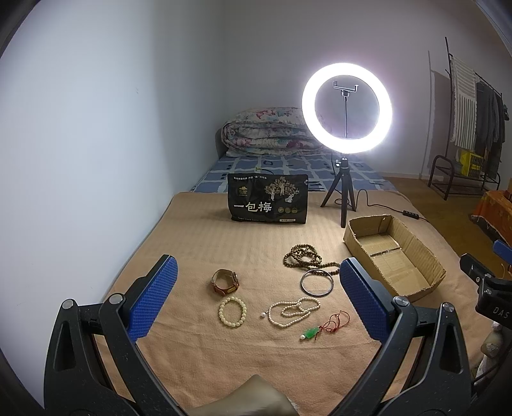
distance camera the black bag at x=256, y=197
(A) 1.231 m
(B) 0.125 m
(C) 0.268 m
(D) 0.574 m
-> (D)
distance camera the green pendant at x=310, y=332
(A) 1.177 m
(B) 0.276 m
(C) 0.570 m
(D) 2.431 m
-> (B)
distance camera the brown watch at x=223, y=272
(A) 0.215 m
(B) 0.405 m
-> (B)
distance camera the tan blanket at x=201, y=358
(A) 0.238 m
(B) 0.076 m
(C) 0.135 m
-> (A)
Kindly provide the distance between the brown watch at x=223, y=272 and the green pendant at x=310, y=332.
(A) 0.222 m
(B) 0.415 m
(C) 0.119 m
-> (A)
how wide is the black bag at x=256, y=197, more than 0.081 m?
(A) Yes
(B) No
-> (A)
